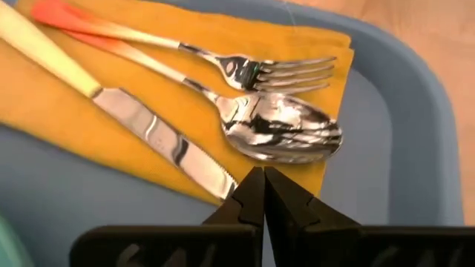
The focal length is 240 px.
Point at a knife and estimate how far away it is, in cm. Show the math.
Position in the image: (20, 33)
Edges: (105, 111), (122, 89)
Size in the image = sqrt((122 - 105)^2 + (111 - 89)^2) = 28 px
Physical size: about 1.5 cm
Distance = focal length * physical size / size in the image = 240 * 1.5 / 28 = 12.9 cm
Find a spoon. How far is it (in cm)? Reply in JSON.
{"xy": [279, 130], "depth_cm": 11.8}
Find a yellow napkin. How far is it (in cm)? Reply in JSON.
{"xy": [45, 110], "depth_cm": 13.0}
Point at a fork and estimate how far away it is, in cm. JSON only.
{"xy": [287, 77], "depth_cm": 13.6}
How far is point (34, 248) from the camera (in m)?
0.111
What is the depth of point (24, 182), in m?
0.124
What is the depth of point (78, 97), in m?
0.133
